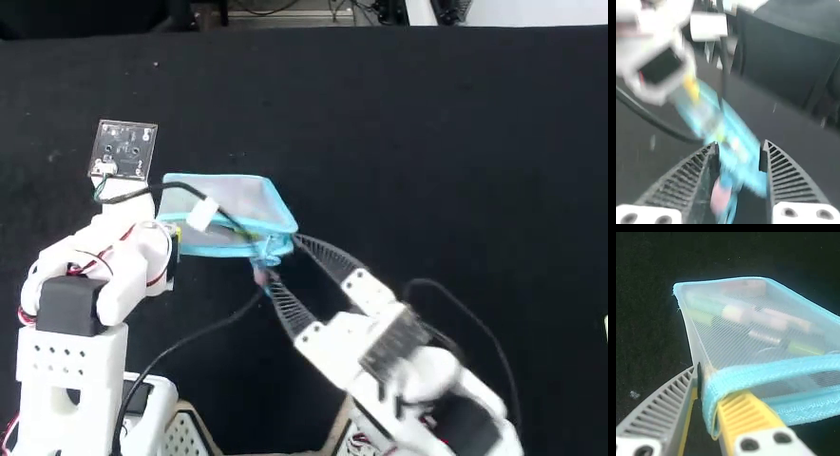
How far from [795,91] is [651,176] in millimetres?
621

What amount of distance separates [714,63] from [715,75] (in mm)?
93

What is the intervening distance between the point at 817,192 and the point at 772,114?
17.16 inches

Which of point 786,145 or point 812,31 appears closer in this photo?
point 786,145

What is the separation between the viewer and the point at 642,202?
0.272 feet

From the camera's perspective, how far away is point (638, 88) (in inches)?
5.81

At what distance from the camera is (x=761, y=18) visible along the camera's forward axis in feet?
2.386

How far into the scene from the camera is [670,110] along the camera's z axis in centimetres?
45.4

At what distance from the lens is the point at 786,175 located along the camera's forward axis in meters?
0.097

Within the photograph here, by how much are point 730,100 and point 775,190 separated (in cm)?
44.6

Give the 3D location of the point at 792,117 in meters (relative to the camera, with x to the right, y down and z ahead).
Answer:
(0.160, 0.014, 0.520)

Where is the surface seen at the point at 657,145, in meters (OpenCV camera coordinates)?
(-0.120, 0.057, 0.366)

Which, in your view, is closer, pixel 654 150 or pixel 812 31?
pixel 654 150

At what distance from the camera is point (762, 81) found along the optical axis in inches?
33.15

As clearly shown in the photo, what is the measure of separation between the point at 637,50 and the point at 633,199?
0.732ft

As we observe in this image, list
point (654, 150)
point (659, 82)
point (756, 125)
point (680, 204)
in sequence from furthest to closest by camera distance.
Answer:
point (756, 125), point (654, 150), point (659, 82), point (680, 204)

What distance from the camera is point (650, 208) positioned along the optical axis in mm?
78

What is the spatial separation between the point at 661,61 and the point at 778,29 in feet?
2.158

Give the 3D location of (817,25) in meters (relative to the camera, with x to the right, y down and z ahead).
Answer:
(0.289, -0.277, 0.673)

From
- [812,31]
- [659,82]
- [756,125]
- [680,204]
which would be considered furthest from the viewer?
[812,31]

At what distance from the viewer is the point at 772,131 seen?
0.458 meters

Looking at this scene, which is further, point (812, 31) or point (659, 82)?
point (812, 31)

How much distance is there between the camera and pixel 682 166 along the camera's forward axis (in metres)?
0.106
